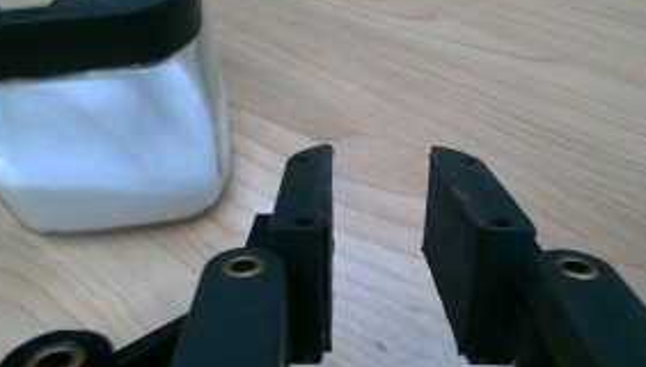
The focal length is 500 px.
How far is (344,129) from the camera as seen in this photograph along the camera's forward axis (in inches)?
7.96

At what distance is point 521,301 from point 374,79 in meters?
0.161

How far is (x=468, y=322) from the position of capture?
0.266 ft

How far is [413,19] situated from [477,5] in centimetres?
3.9

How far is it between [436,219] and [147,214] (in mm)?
99

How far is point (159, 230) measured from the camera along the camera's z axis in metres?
0.170

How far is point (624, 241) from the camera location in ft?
0.546

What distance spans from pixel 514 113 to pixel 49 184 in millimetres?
175

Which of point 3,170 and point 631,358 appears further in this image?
point 3,170

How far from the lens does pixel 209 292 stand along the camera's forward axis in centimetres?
6.7

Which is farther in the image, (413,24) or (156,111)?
(413,24)

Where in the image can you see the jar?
(74, 81)

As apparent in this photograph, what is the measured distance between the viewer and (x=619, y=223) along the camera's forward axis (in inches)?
6.75

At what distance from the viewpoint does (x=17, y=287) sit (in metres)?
0.156

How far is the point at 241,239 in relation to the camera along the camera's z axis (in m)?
0.168

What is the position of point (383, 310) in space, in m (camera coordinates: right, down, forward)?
(0.018, 0.038, 0.151)

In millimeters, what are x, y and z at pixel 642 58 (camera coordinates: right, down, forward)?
(156, -61, 234)

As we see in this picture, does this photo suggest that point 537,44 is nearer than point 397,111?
No
